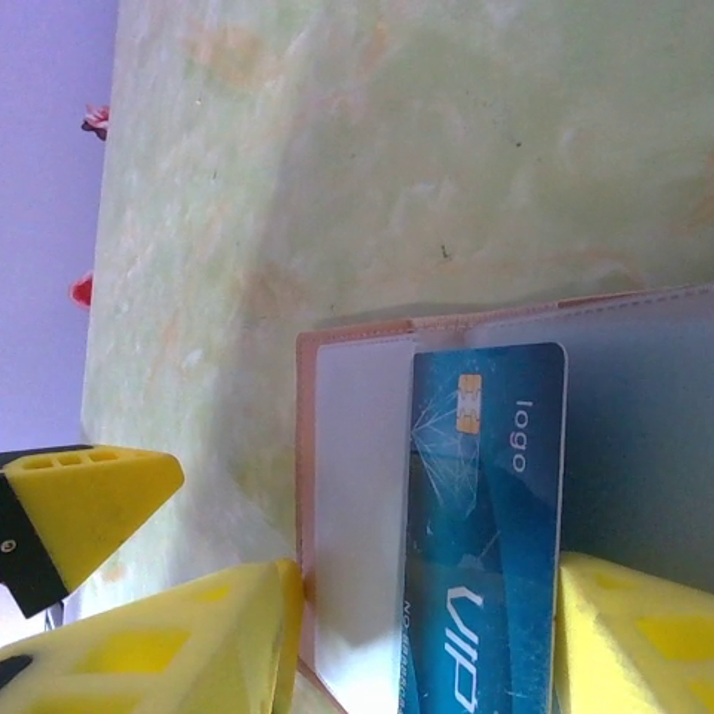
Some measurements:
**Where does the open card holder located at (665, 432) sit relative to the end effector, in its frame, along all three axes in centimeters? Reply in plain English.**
The hand-frame displacement from the fingertips to the open card holder located at (665, 432) is 4.0 cm right, 2.4 cm up and 0.8 cm forward.

